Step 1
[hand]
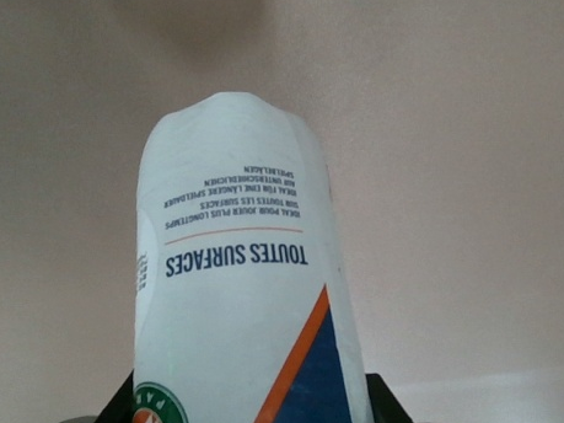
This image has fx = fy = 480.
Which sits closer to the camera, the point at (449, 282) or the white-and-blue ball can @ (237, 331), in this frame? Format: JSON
{"value": "white-and-blue ball can @ (237, 331)"}

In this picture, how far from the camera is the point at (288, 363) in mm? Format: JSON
{"value_mm": 111}

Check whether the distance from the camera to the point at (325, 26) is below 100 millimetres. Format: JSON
{"value": false}

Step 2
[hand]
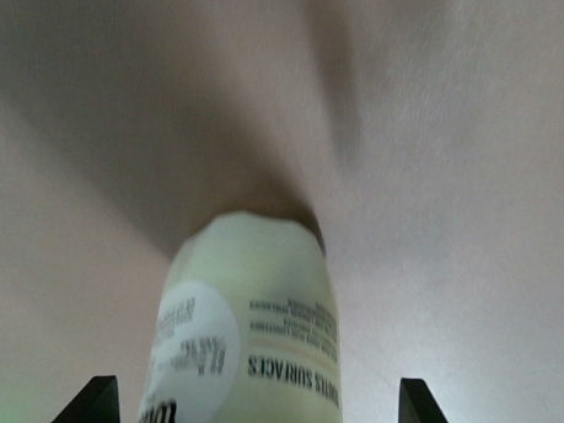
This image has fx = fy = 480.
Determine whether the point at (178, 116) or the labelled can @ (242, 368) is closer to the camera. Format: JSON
{"value": "labelled can @ (242, 368)"}

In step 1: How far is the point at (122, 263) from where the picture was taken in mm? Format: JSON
{"value_mm": 345}

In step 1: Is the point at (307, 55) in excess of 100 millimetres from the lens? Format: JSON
{"value": true}

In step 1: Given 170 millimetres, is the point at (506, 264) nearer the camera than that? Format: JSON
{"value": false}

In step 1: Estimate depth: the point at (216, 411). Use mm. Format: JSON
{"value_mm": 105}

